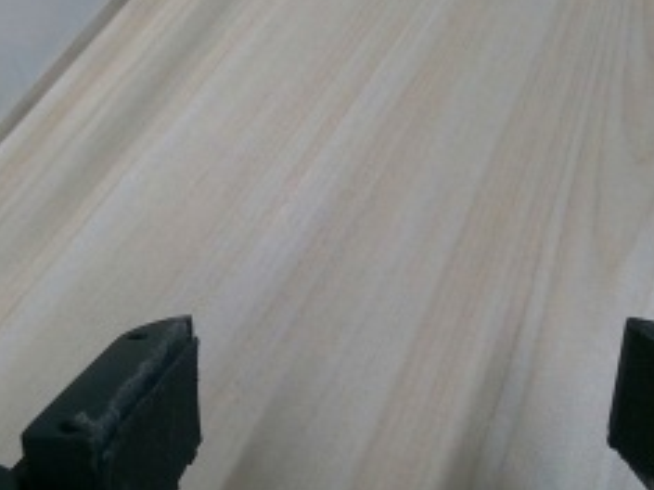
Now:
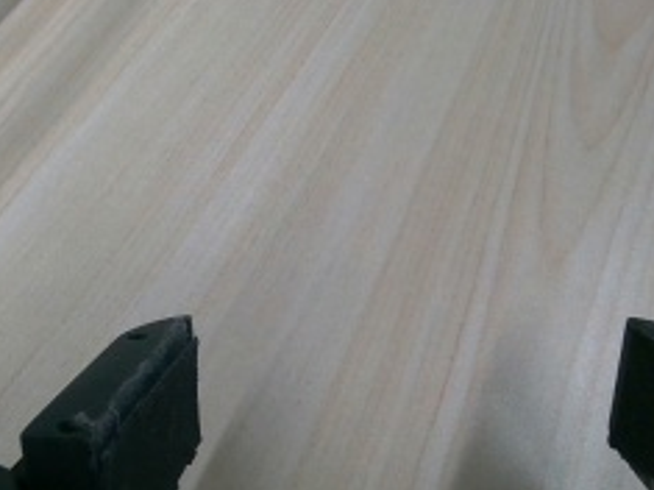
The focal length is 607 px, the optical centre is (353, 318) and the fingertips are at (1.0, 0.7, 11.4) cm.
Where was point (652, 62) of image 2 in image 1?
out of view
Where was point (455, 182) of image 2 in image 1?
[512, 191]
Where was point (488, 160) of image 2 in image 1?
[544, 171]
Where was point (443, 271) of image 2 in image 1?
[502, 274]
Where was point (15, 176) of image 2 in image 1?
[106, 179]
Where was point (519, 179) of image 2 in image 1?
[573, 190]
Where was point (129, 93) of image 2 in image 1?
[208, 105]
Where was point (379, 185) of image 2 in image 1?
[441, 193]
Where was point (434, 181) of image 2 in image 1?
[492, 190]
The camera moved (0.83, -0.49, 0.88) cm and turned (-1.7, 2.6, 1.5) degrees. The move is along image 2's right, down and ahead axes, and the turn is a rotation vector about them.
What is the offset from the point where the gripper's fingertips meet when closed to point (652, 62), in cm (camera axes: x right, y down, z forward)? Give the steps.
Match in image 1: out of view, so can't triangulate
Depth by eye: about 18.0 cm
Right of the camera: about 9.0 cm
Down from the camera: about -7.7 cm
Offset = (right, down, depth) - fingertips = (9.0, -7.7, 18.0) - (1.0, 0.7, 11.4) = (8.0, -8.4, 6.6) cm
If I closed now, would that point be between the fingertips? no
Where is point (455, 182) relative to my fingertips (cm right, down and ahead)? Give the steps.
Match in image 1: (512, 191)
Lens distortion: small
Corrected for the turn = (512, 191) rotated by (1.7, -2.6, -1.5) degrees = (480, 170)
Disparity in x = 480 - 455 = 25 px
Pixels from centre = 480 - 353 = 127 px
Depth = (focal length * move right - pixels from centre * move ahead) / disparity = (607 * 0.83 - 127 * 0.88) / 25 = (503.81 - 111.76) / 25 = 392.05 / 25 = 15.7 cm
Right of the camera = (x - centre x) * depth / focal length = (455 - 353) * 15.7 / 607 = 2.6 cm
Down from the camera = (y - centre y) * depth / focal length = (182 - 318) * 15.7 / 607 = -3.5 cm
Offset = (right, down, depth) - fingertips = (2.6, -3.5, 15.7) - (1.0, 0.7, 11.4) = (1.6, -4.2, 4.3) cm
If I closed now, would that point be between the fingertips? no
